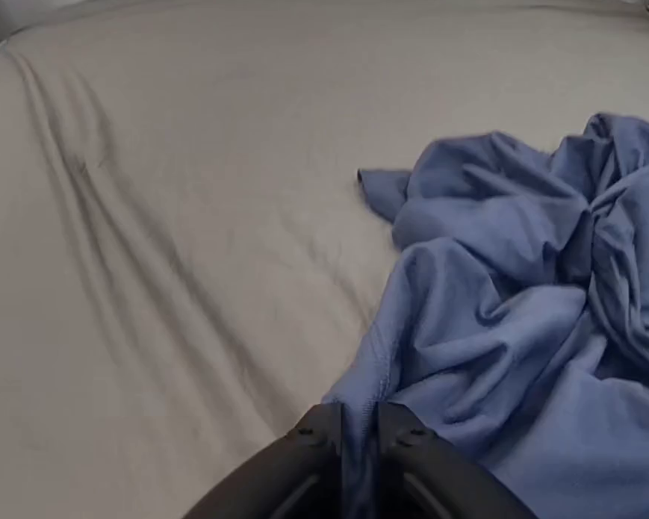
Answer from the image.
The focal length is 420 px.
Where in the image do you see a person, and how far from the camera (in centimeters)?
No person visible.

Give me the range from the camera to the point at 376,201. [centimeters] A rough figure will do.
30

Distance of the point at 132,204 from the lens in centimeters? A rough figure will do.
31

